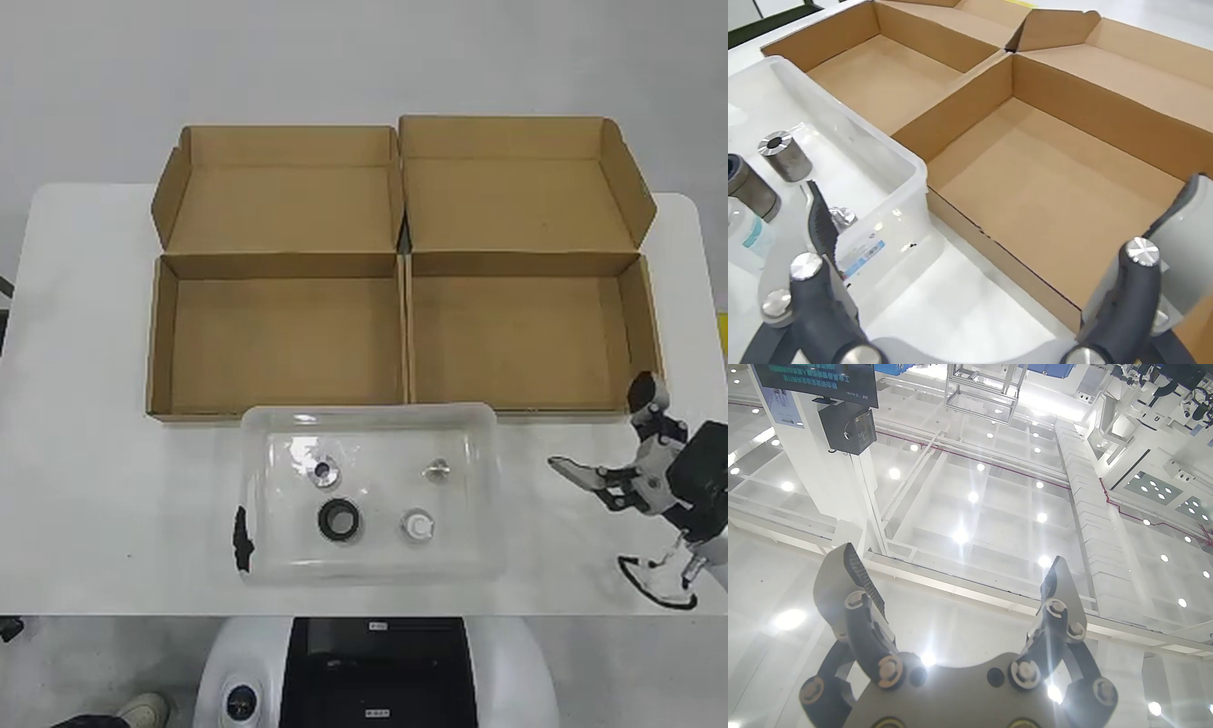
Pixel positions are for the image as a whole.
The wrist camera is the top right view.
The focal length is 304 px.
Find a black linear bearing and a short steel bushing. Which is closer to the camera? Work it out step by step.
Black linear bearing: pixel (734, 185), depth ≈ 28.4 cm
Short steel bushing: pixel (784, 157), depth ≈ 33.6 cm
Depths: 28.4 < 33.6
Closer to the camera: black linear bearing
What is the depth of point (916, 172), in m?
0.232
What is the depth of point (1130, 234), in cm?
28.6
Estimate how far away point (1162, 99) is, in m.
0.338
